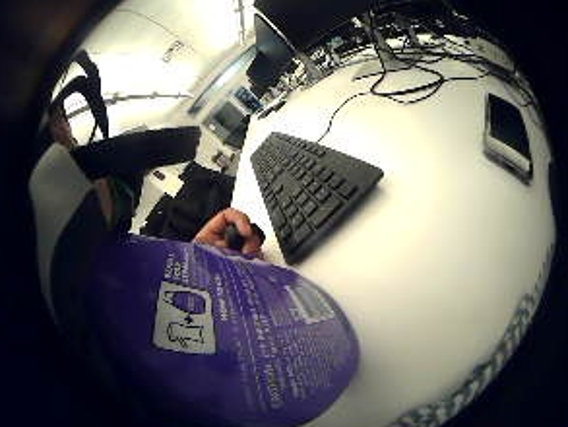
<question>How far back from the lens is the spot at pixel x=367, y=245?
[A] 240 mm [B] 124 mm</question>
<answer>B</answer>
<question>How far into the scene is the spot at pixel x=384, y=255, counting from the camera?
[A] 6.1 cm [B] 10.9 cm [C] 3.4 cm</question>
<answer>B</answer>
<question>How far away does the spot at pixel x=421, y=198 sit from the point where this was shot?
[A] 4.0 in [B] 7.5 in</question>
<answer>A</answer>
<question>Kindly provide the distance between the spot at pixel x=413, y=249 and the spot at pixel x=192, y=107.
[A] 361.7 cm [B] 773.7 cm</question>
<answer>A</answer>
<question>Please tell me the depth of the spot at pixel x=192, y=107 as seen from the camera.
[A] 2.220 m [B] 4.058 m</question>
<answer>A</answer>
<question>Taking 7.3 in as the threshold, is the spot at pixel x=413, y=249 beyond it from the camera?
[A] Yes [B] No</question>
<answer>B</answer>
